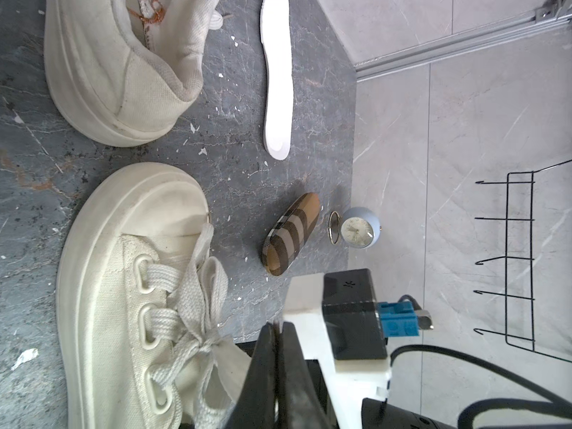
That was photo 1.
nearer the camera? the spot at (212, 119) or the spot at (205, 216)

The spot at (205, 216).

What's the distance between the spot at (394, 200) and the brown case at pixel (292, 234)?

Approx. 44.4 cm.

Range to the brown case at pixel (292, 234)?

Approx. 34.9 cm.

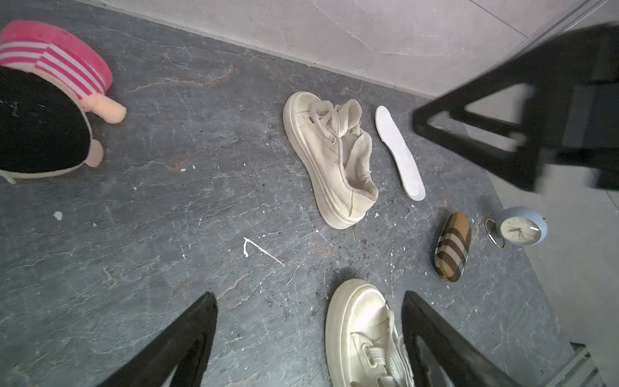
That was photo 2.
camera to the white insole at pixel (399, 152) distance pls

Approx. 52.3 cm.

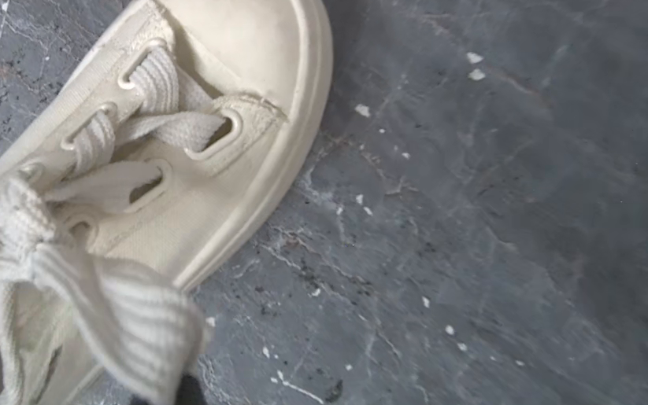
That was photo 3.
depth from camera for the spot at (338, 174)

Approx. 25.3 cm.

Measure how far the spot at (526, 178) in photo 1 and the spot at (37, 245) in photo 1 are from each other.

Approx. 78.3 cm.

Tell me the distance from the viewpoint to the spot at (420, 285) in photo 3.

Approx. 25.8 cm.

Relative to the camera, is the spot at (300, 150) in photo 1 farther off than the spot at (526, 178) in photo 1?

No.

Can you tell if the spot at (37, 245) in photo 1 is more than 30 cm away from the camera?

No.

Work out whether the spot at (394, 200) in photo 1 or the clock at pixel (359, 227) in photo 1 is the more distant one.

The spot at (394, 200) in photo 1.

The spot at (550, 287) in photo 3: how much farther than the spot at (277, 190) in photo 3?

Approx. 4.2 cm.

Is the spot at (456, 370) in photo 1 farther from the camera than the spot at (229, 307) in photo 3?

Yes.

